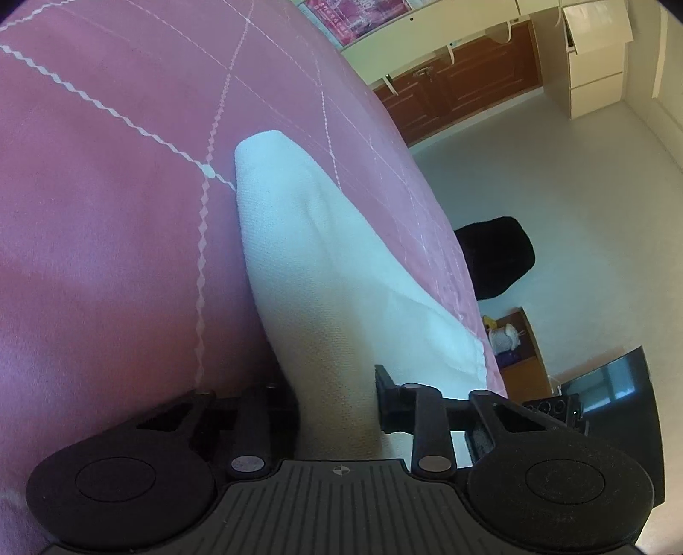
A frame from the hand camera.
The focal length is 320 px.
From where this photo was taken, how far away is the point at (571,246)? 197 centimetres
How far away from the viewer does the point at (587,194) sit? 193 centimetres
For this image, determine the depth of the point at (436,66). 201 centimetres
